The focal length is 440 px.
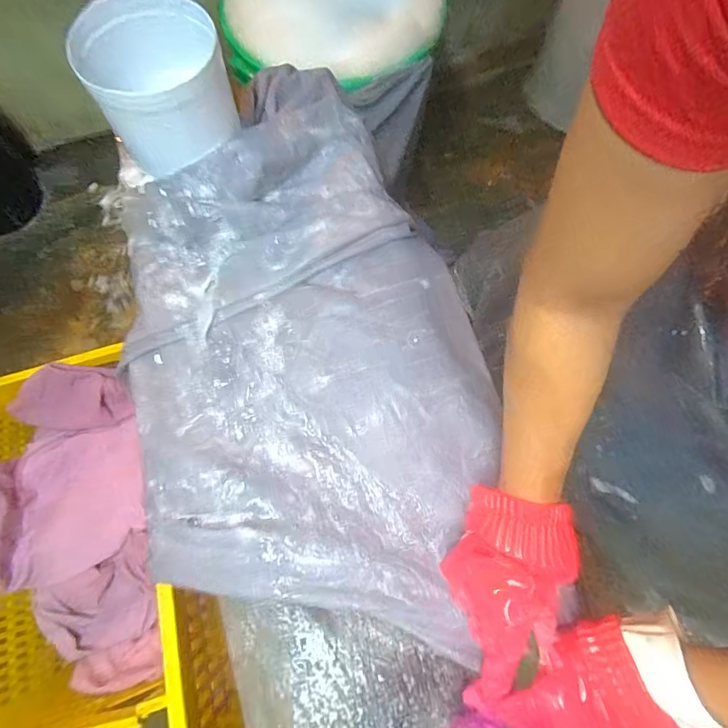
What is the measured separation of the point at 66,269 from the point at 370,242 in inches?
41.85

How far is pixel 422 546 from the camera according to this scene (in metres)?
0.47

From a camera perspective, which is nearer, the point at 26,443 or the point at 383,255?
the point at 383,255

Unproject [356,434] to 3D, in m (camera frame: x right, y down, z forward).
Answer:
(-0.009, 0.077, 0.501)

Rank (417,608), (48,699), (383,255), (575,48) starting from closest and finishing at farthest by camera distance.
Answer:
(417,608) < (383,255) < (48,699) < (575,48)

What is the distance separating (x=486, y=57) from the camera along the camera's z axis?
58.29 inches

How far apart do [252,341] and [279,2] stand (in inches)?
29.68

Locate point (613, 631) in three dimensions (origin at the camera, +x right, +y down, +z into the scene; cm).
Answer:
(21.7, 23.1, 41.0)

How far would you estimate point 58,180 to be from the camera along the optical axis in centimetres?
122.1

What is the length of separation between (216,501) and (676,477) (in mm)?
448

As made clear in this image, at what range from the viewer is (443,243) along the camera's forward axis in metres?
1.22

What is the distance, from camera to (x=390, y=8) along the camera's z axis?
0.91m

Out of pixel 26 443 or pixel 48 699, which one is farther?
pixel 26 443

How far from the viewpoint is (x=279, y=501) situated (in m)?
0.47

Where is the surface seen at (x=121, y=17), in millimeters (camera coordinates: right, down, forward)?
(-266, -381, 447)

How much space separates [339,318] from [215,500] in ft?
0.77

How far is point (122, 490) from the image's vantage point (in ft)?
2.80

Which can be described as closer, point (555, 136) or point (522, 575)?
point (522, 575)

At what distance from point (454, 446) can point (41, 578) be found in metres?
0.79

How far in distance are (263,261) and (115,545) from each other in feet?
2.15

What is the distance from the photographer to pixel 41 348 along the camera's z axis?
1.21m

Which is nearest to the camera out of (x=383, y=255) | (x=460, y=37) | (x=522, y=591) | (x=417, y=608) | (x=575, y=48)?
(x=522, y=591)

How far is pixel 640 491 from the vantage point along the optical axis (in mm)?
497
